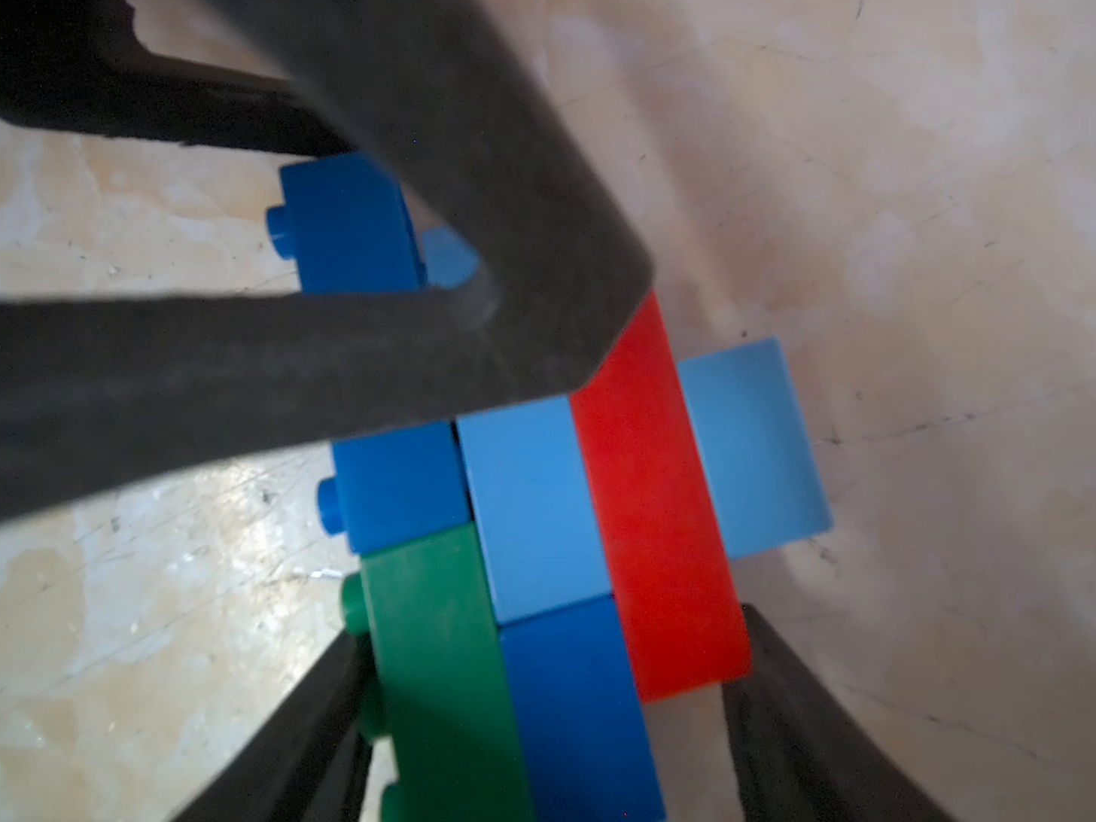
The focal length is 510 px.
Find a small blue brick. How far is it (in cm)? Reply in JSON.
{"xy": [565, 654], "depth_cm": 8.0}
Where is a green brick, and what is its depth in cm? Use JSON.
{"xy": [430, 607], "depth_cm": 8.1}
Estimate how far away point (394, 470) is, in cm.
8.4
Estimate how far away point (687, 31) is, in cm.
13.5
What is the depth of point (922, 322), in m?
0.123
